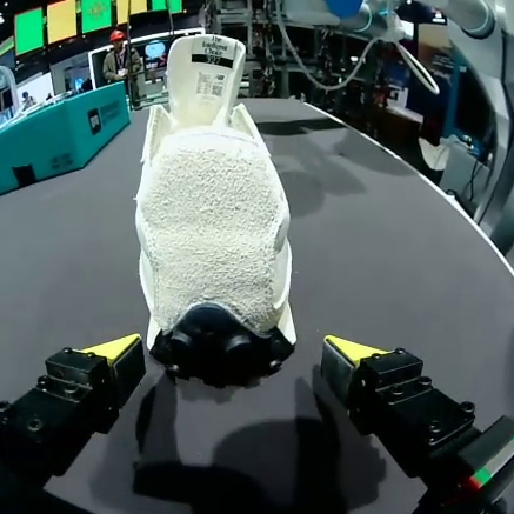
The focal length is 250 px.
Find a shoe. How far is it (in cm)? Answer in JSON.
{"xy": [214, 211], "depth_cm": 10.1}
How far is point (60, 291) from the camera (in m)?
0.176
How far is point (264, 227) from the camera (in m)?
0.104
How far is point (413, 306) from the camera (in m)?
0.164
